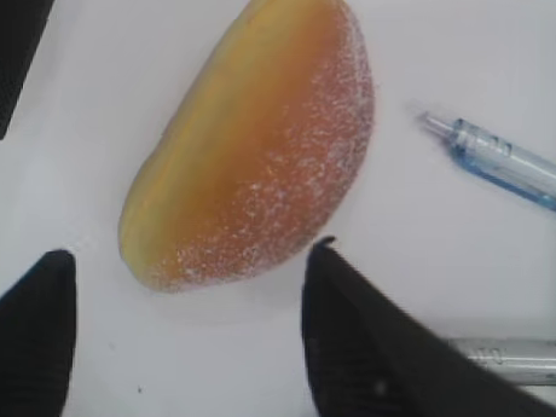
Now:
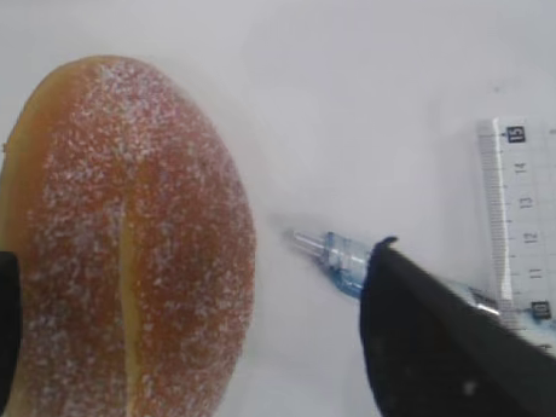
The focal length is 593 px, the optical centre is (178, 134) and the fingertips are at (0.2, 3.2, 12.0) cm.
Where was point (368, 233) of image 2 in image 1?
[489, 122]
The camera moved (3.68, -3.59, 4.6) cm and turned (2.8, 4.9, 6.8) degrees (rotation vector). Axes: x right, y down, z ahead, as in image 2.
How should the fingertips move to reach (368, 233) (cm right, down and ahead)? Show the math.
Same point in image 1: (489, 122)
Lens distortion: small
Corrected for the turn = (489, 122) rotated by (-2.8, -4.9, -6.8) degrees = (425, 119)
Parallax in y = 119 - 233 = -114 px
Pixels from centre = 119 - 134 = -15 px
Depth = (focal length · move down - pixels from centre · move ahead) / parallax = (593 · (-3.59) - (-15) · 4.6) / (-114) = (-2128.87 - (-69)) / (-114) = -2059.87 / (-114) = 18.1 cm
Right of the camera = (x - centre x) · depth / focal length = (368 - 178) · 18.1 / 593 = 5.8 cm
Down from the camera = (y - centre y) · depth / focal length = (233 - 134) · 18.1 / 593 = 3.0 cm
Offset = (right, down, depth) - fingertips = (5.8, 3.0, 18.1) - (0.2, 3.2, 12.0) = (5.6, -0.2, 6.1) cm
Between the fingers? no
